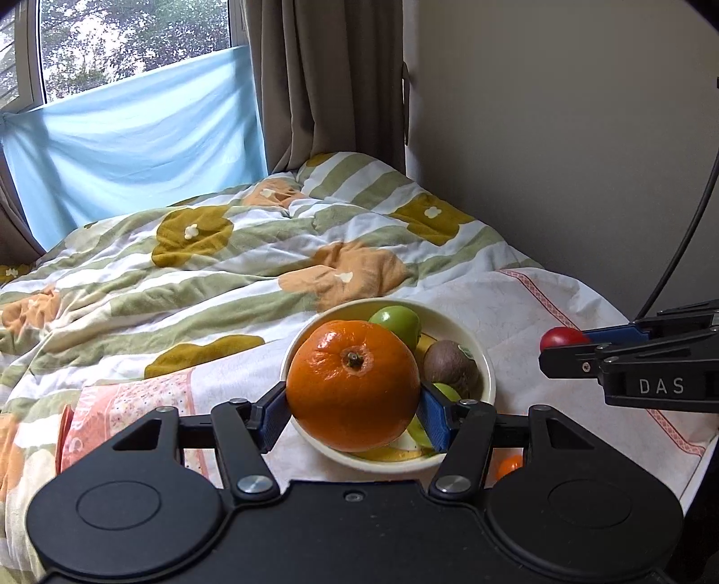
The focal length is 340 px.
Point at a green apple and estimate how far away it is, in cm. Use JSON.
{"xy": [398, 319], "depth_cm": 32.5}
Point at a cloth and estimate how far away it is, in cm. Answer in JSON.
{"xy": [326, 61], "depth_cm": 95.6}
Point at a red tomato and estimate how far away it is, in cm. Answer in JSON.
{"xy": [560, 335], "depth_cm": 17.1}
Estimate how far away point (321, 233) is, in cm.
85.4
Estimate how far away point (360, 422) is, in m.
0.119
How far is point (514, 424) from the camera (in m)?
0.092
